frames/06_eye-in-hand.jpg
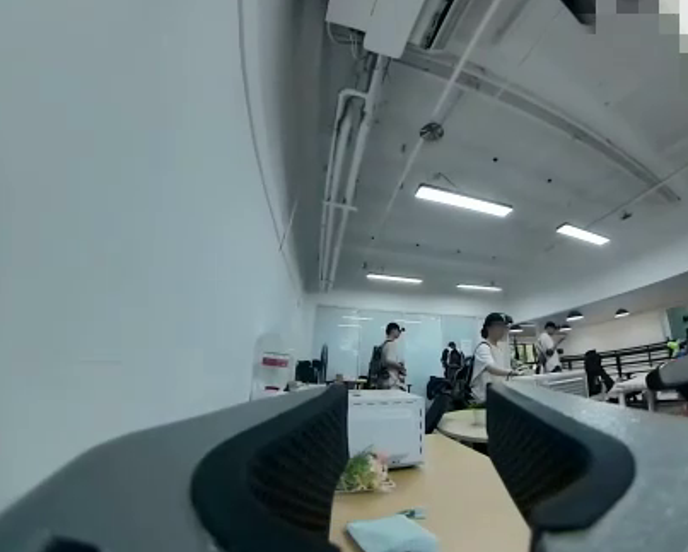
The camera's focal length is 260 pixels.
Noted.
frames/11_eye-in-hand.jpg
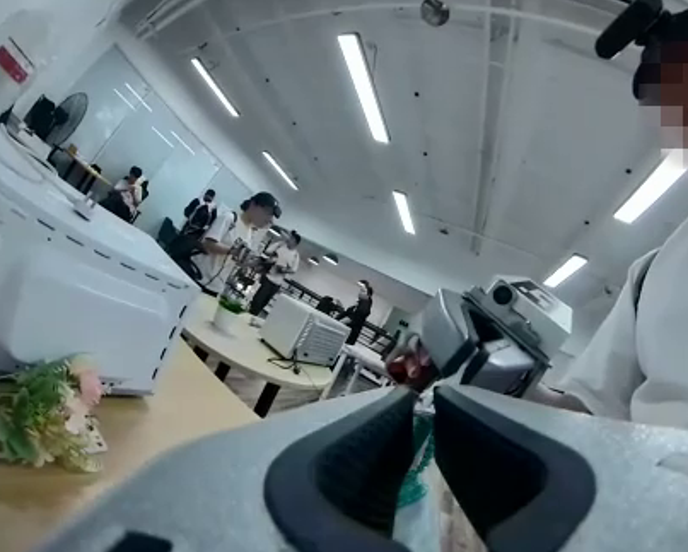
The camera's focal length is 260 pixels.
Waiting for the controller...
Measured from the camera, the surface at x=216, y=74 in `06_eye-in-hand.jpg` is 74 centimeters away.
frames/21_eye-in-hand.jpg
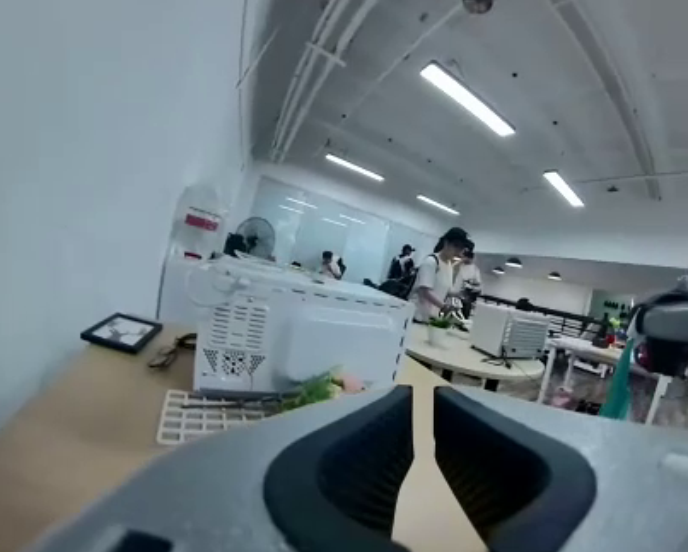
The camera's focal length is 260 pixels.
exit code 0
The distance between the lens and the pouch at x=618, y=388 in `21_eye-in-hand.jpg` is 12 centimeters.
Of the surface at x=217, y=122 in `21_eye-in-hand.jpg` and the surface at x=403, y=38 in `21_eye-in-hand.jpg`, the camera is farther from the surface at x=403, y=38 in `21_eye-in-hand.jpg`.
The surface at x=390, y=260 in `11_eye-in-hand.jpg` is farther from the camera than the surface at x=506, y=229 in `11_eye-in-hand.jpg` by 202 centimeters.
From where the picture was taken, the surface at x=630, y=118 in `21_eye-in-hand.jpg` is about 143 centimeters away.
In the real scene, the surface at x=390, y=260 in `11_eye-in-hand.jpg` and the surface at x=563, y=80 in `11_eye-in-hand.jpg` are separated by 465 centimeters, point to point.
